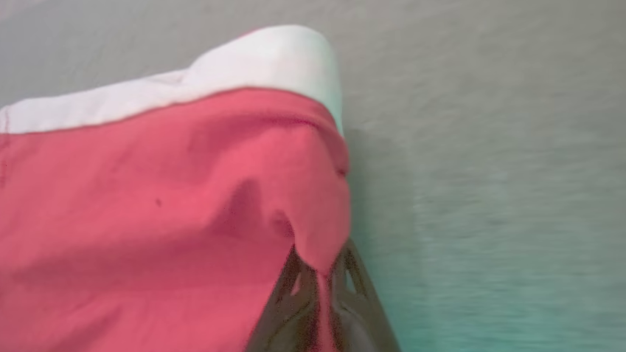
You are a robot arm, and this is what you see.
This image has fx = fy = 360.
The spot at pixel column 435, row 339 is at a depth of 0.107 metres.
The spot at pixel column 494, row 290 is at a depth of 0.107 metres.
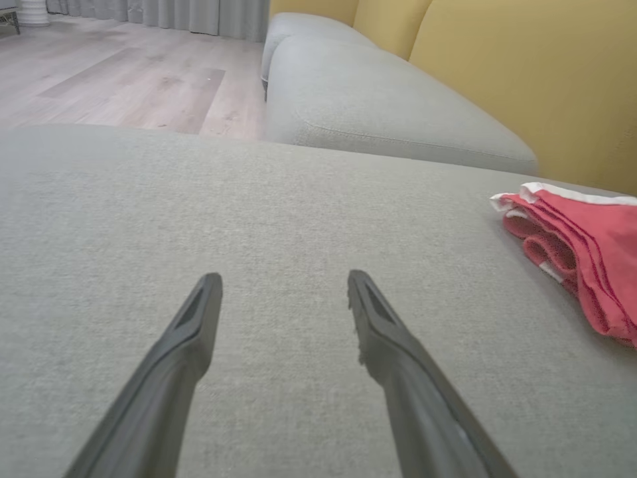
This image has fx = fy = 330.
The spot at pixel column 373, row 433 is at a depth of 0.155 metres.
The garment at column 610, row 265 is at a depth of 0.239 metres.
